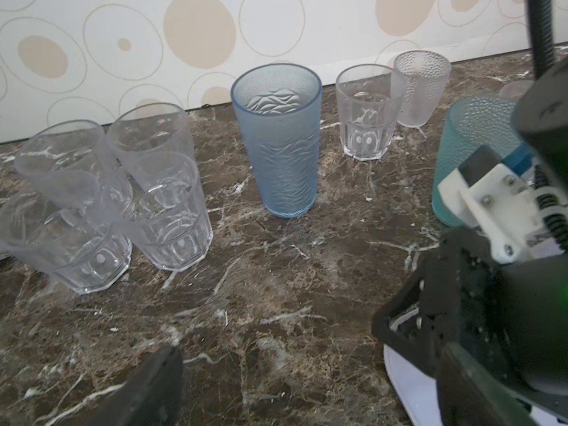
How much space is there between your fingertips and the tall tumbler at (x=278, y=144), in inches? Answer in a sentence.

The tall tumbler at (x=278, y=144) lies roughly 8.4 inches from the fingertips.

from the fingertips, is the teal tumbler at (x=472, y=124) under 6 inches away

No.

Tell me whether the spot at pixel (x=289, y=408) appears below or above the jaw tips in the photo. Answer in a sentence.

The spot at pixel (x=289, y=408) appears below the jaw tips in the photo.

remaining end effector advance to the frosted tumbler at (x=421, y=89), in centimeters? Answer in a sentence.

Moving straight along its axis, the tool tip reaches the level of the frosted tumbler at (x=421, y=89) after 35.9 centimeters.

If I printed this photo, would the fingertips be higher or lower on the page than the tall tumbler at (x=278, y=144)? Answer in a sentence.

In the photo, the fingertips appear lower than the tall tumbler at (x=278, y=144).

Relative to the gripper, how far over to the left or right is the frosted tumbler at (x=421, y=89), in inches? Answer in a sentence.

The left/right gap between the gripper fingers and the frosted tumbler at (x=421, y=89) measures 6.0 inches right.

